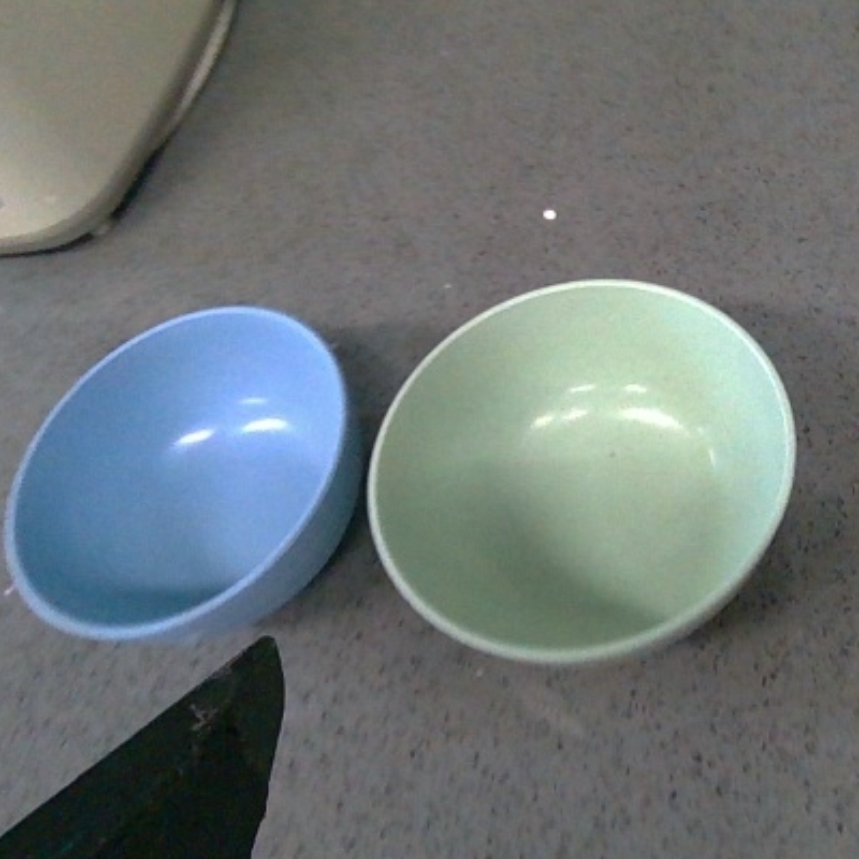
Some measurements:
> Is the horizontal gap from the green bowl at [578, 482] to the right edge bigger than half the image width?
no
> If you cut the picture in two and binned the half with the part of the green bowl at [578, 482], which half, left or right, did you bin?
right
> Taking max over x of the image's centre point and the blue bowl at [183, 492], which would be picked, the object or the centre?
the centre
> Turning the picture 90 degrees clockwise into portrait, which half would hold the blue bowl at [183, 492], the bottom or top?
top
